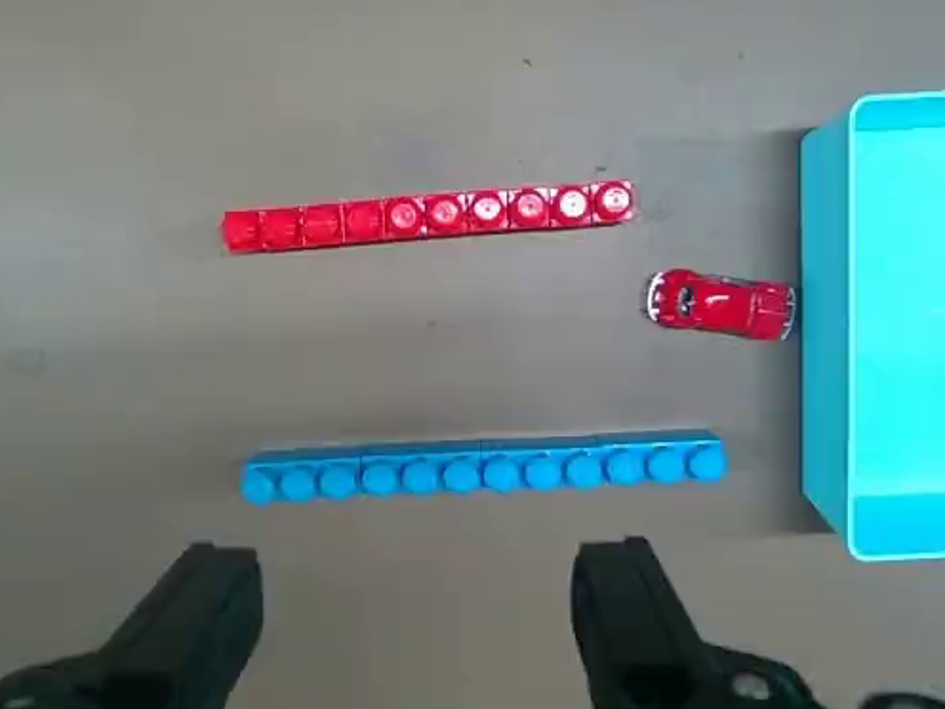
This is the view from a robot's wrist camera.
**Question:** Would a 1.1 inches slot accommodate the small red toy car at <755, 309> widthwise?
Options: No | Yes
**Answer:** No

